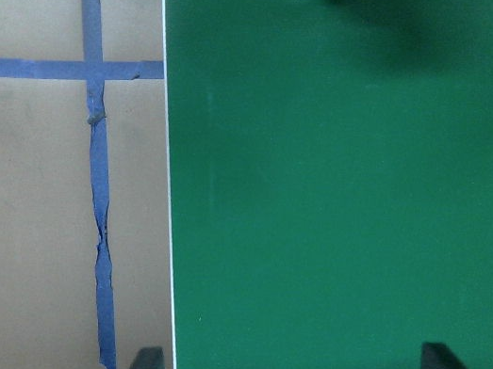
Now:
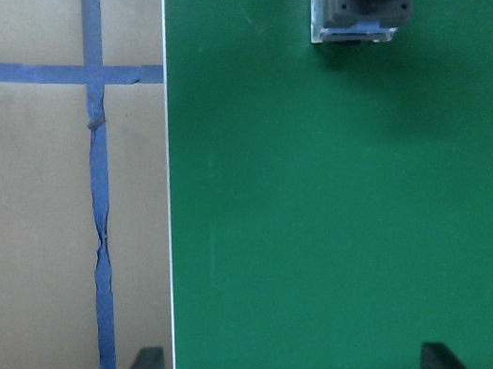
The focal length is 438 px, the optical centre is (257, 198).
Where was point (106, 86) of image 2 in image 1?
[107, 81]
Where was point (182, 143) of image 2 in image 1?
[182, 137]
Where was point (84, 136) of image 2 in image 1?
[84, 132]
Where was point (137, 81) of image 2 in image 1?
[137, 77]
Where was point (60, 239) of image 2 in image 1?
[60, 234]
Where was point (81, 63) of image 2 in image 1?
[81, 59]
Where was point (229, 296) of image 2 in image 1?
[229, 291]
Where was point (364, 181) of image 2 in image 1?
[363, 175]
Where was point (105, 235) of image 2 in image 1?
[105, 230]
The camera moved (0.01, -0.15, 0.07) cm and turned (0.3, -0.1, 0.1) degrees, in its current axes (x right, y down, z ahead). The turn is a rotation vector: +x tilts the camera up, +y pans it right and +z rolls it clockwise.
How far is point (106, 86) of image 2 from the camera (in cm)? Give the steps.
Same point in image 1: (107, 81)
Lens distortion: small
Without the rotation = (107, 81) rotated by (-0.3, 0.1, -0.1) degrees = (108, 84)
Disparity in x = 108 − 106 = 2 px, too small to triangulate
Depth by eye ≈ 24.6 cm
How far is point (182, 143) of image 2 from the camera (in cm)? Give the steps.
Same point in image 1: (182, 137)
Lens distortion: small
Without the rotation = (182, 137) rotated by (-0.3, 0.1, -0.1) degrees = (183, 139)
Disparity in y = 139 − 143 = -4 px, too small to triangulate
Depth by eye ≈ 18.1 cm
